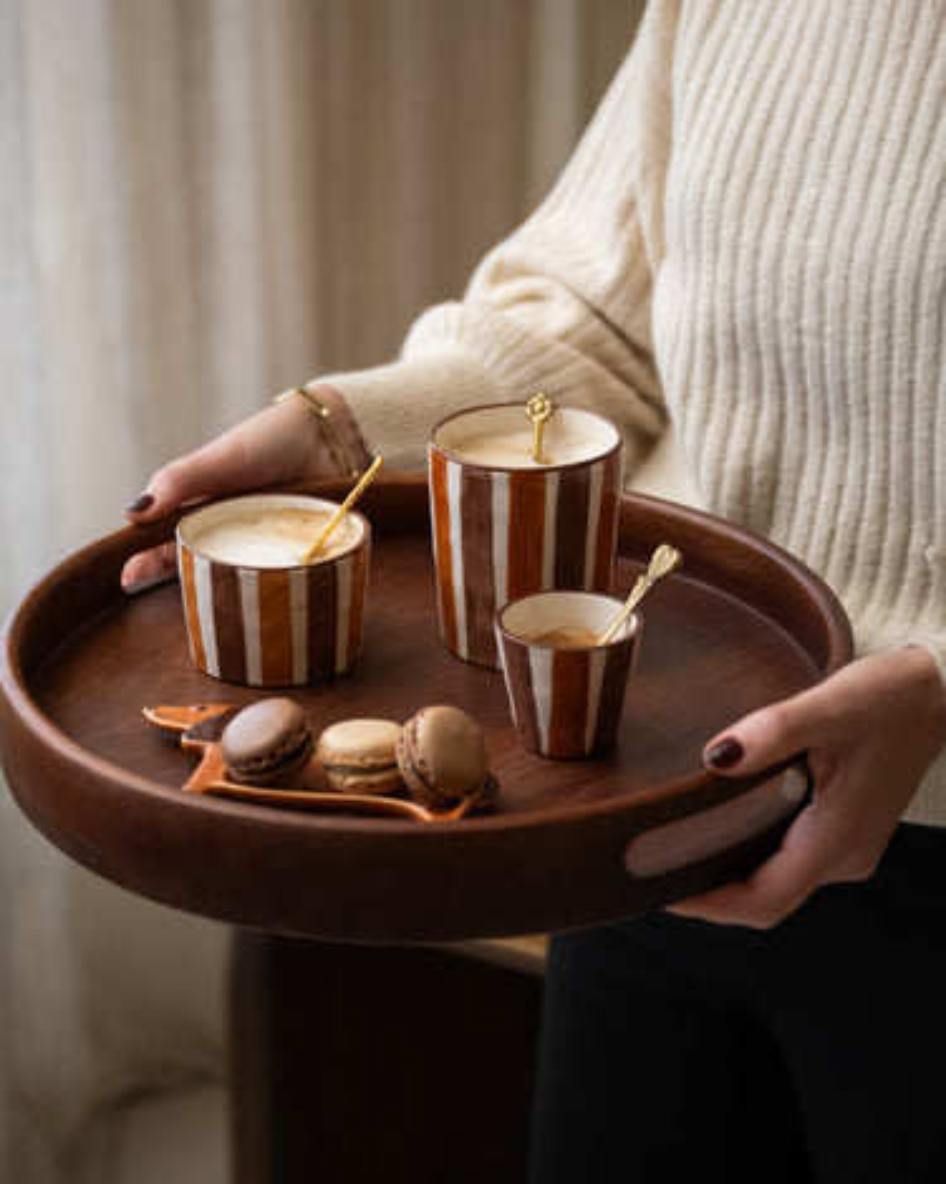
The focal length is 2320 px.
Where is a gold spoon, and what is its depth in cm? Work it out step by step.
Position in the image: (341, 511)
Opposite edges: (303, 564), (382, 458)
Apparent size = √((382 − 303)² + (564 − 458)²) = 132 px
Actual size ≈ 5.8 cm
Depth = focal length × actual size / apparent size = 2320 × 5.8 / 132 = 101.9 cm
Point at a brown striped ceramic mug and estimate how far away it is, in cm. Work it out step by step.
Position in the image: (518, 513)
Opposite edges: (452, 650), (571, 407)
Apparent size = √((571 − 452)² + (650 − 407)²) = 271 px
Actual size ≈ 11.3 cm
Depth = focal length × actual size / apparent size = 2320 × 11.3 / 271 = 96.7 cm
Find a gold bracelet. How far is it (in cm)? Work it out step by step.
Position in the image: (326, 427)
Opposite edges: (293, 387), (356, 475)
Apparent size = √((356 − 293)² + (475 − 387)²) = 108 px
Actual size ≈ 5.2 cm
Depth = focal length × actual size / apparent size = 2320 × 5.2 / 108 = 111.7 cm
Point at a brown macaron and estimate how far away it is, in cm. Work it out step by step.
Position in the image: (445, 758)
Opposite edges: (417, 713), (478, 804)
Apparent size = √((478 − 417)² + (804 − 713)²) = 110 px
Actual size ≈ 4.1 cm
Depth = focal length × actual size / apparent size = 2320 × 4.1 / 110 = 86.5 cm
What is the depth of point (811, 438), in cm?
103.2
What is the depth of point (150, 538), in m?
1.071
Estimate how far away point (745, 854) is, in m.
0.895
